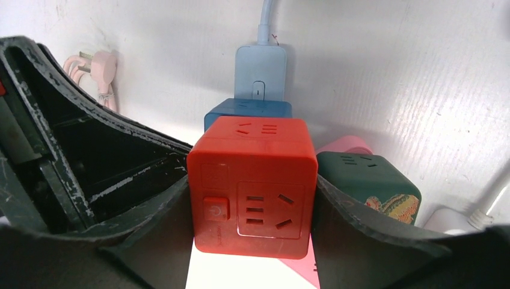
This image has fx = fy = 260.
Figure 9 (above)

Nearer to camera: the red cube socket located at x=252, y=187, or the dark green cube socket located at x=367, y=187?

The red cube socket

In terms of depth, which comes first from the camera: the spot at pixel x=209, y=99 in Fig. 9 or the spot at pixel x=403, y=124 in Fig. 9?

The spot at pixel x=403, y=124 in Fig. 9

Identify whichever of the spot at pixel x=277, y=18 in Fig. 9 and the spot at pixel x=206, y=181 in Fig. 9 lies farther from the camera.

The spot at pixel x=277, y=18 in Fig. 9

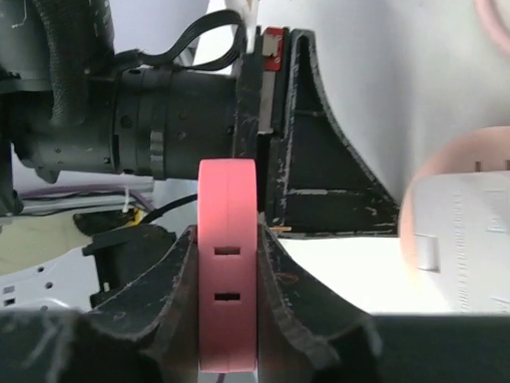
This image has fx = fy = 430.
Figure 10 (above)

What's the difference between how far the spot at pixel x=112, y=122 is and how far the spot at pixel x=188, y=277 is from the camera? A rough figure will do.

About 10 centimeters

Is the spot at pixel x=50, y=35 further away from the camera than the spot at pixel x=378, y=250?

No

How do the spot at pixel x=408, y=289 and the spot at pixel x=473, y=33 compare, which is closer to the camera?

The spot at pixel x=473, y=33

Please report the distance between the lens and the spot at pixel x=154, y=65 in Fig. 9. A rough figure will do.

About 30 centimeters

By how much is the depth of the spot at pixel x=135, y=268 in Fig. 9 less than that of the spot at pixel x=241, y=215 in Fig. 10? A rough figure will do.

5 centimeters

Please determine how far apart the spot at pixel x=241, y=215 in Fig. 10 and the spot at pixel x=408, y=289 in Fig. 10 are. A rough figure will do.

About 17 centimeters

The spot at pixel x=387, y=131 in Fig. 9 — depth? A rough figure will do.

About 22 centimeters

